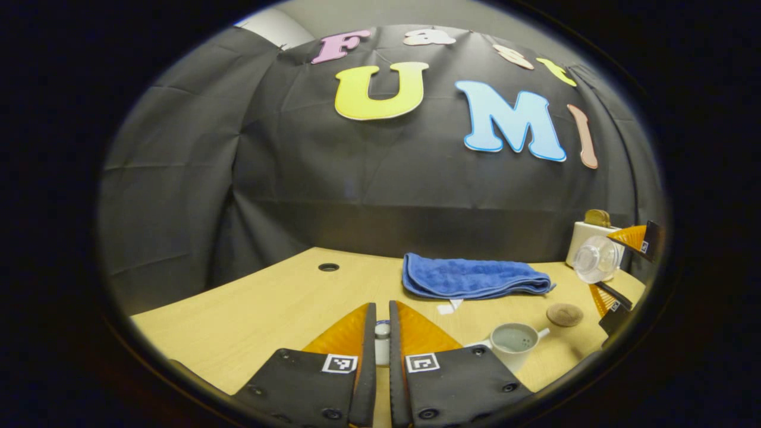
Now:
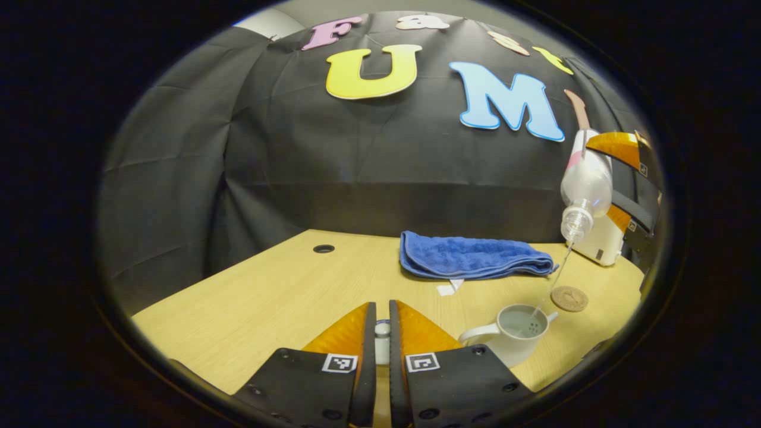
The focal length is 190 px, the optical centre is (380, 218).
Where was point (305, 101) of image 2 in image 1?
[314, 120]
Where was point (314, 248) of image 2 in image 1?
[319, 266]
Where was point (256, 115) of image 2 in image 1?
[266, 130]
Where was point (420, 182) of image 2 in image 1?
[423, 205]
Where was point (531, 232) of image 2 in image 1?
[531, 252]
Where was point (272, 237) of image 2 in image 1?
[278, 253]
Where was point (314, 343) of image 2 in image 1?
on the gripper
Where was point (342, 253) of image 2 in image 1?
[346, 272]
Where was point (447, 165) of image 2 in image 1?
[450, 188]
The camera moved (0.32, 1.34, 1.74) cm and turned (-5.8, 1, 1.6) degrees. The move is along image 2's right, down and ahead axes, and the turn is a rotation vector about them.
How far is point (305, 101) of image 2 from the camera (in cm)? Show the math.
In image 1: (314, 120)
Lens distortion: too large to triangulate
Depth: about 51.4 cm
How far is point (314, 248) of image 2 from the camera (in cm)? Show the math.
In image 1: (319, 266)
Lens distortion: too large to triangulate
Depth: about 50.1 cm
